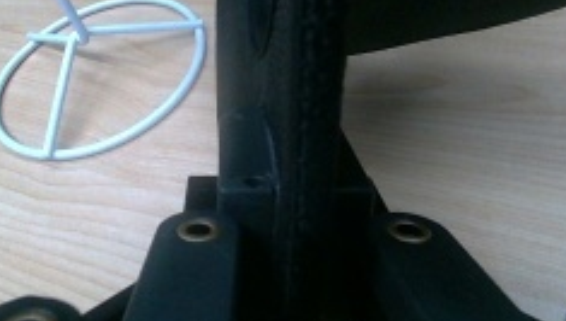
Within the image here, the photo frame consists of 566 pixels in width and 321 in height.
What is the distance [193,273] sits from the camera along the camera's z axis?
0.065m

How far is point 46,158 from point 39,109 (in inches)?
1.81

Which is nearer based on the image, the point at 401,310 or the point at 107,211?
the point at 401,310

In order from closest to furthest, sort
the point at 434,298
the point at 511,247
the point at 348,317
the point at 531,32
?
the point at 434,298 < the point at 348,317 < the point at 511,247 < the point at 531,32

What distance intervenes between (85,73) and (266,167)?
254 mm

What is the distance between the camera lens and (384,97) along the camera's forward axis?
25.4cm

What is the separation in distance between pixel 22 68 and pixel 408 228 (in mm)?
311

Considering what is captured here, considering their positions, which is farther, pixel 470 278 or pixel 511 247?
pixel 511 247

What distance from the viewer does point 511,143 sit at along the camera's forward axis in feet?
0.744

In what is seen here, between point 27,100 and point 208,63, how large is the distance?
0.372 ft

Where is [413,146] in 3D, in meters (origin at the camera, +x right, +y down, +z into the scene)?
(0.055, -0.007, 0.234)

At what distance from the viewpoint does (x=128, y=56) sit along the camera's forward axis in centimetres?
30.8

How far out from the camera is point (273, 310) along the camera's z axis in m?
0.080

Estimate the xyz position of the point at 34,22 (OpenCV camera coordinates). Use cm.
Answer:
(-17.8, -9.9, 35.3)

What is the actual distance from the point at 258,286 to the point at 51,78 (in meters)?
0.275

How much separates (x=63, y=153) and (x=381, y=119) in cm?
15.9

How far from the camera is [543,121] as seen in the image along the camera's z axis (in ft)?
0.758

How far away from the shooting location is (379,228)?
7.9 cm

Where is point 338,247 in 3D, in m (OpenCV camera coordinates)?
(0.008, 0.013, 0.082)

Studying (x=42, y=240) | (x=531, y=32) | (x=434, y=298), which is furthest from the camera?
(x=531, y=32)

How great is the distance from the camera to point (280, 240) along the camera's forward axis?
0.074 m

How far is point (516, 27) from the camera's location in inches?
10.52

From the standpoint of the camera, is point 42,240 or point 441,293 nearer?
point 441,293
